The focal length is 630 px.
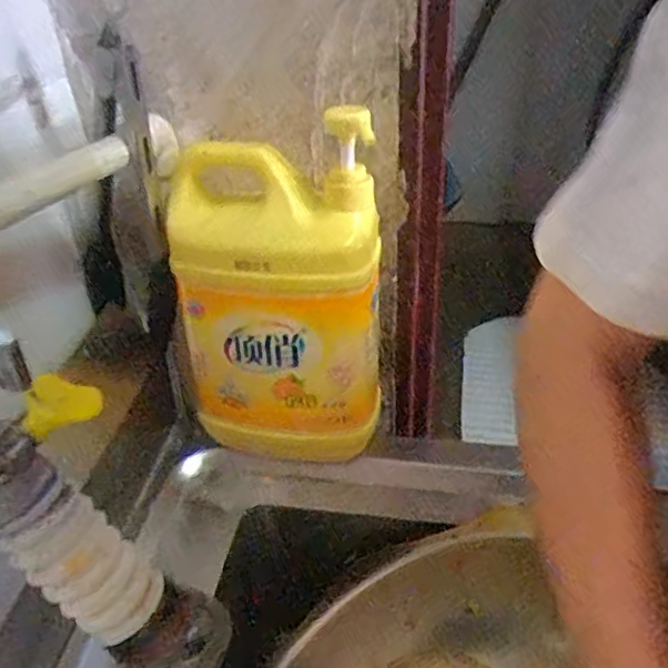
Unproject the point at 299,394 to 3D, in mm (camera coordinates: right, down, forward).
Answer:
(-25, 44, 455)

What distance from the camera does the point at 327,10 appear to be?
1.277 feet

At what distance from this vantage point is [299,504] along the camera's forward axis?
1.627ft

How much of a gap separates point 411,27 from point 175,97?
0.16 m

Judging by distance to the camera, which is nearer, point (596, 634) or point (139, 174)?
point (596, 634)

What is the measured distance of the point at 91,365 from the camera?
18.18 inches

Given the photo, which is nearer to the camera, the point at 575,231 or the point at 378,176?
the point at 575,231

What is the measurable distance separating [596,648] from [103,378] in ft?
1.20

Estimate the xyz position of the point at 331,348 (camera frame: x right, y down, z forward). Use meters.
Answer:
(-0.002, 0.010, 0.436)

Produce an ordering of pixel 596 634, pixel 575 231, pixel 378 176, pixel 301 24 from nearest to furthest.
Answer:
1. pixel 575 231
2. pixel 596 634
3. pixel 301 24
4. pixel 378 176

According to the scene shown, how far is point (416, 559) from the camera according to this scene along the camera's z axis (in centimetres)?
47.2

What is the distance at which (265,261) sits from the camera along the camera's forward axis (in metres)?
0.41

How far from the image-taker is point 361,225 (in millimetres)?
406

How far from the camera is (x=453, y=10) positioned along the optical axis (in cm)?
38.9

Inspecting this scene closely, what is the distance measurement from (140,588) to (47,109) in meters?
0.34

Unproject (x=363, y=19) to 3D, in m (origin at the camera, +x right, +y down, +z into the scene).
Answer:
(0.018, -0.193, 0.388)

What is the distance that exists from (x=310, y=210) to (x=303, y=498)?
229mm

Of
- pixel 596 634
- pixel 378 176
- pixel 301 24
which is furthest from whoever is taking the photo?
pixel 378 176

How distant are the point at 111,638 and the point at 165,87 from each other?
0.34m

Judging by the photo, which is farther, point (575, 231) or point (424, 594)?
point (424, 594)

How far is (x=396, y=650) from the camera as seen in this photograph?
48.0cm

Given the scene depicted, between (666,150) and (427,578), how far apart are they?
348mm

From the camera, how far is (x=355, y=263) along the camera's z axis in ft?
1.35
